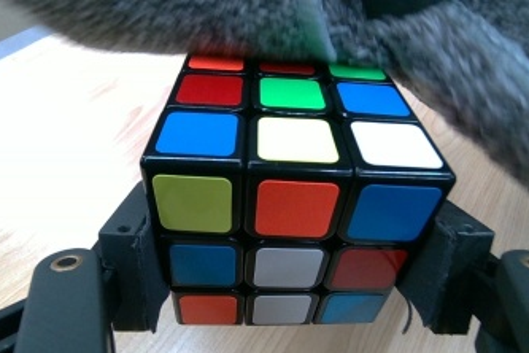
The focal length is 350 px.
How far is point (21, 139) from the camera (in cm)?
29.7
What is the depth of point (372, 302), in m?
0.097
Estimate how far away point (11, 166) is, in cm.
27.3
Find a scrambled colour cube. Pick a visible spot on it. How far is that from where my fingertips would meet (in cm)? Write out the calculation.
Where the fingertips would meet: pixel (270, 213), depth ~ 11.4 cm
Scrambled colour cube: pixel (294, 186), depth ~ 7.0 cm
Forward = object depth - fingertip depth = 7.0 - 11.4 = -4.4 cm
Right of the fingertips ~ 0.1 cm
Down from the fingertips ~ -0.8 cm
Total distance = sqrt(forward**2 + right**2 + down**2) = sqrt((-4.4)**2 + 0.1**2 + (-0.8)**2) = 4.5 cm
